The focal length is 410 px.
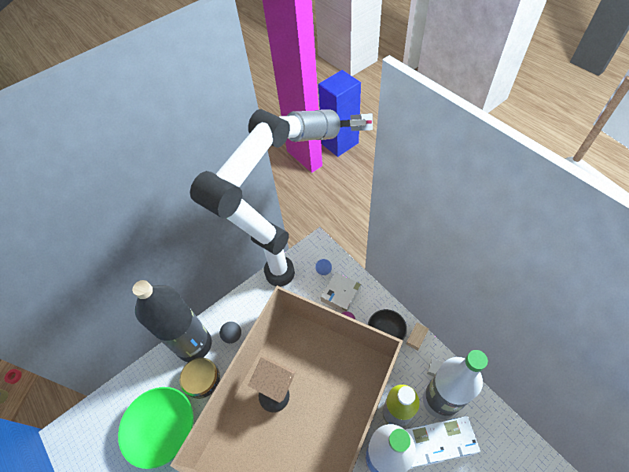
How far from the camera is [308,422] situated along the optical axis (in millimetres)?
889

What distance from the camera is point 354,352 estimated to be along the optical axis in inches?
38.04

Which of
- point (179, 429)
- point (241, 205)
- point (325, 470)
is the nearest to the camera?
point (241, 205)

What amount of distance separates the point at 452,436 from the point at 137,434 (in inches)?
25.73

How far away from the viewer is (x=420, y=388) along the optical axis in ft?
3.007

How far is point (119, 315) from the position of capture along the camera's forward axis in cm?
121.2

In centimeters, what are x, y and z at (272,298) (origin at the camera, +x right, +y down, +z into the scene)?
(-9.4, 14.0, 92.9)

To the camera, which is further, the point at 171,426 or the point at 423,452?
the point at 171,426

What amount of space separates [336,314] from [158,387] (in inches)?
16.84

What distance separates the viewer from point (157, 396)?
3.029ft

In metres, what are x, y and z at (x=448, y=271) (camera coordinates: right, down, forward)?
(0.383, 0.102, 1.184)

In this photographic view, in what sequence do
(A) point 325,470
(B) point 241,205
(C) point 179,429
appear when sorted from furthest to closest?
(C) point 179,429 > (A) point 325,470 > (B) point 241,205

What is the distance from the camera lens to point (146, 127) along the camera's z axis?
878mm

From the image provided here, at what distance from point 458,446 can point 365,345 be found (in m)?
0.281

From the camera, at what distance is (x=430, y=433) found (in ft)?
2.626

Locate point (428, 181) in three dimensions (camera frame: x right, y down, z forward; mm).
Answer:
(279, -133, 1012)

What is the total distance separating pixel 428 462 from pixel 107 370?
3.456ft

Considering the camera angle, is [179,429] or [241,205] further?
[179,429]

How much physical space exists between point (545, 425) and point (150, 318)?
3.919 feet

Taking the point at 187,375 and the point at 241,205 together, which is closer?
the point at 241,205

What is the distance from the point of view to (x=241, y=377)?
3.039ft

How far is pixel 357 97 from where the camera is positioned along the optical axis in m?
2.050

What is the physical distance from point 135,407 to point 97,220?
426 millimetres
